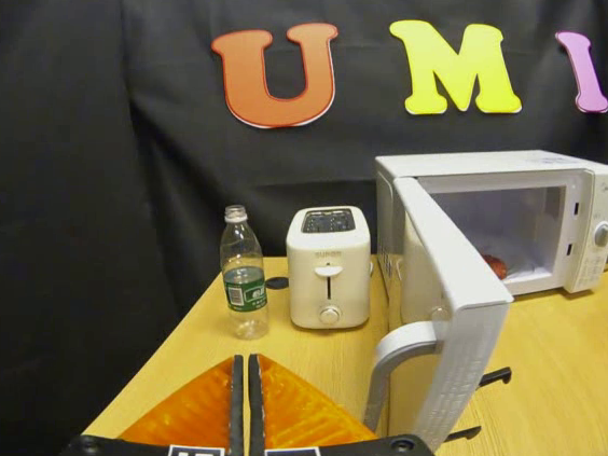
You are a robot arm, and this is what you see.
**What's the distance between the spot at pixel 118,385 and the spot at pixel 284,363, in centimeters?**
That's roughly 58.4 centimeters.

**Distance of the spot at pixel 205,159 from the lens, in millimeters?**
Estimated at 760 millimeters.

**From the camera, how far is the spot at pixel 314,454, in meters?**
0.073 meters or so.

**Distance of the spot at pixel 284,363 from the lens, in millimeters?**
Maybe 416 millimeters.

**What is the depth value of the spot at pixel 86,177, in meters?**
It's about 0.607 meters away.

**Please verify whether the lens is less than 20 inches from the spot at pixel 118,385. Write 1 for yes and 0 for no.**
0

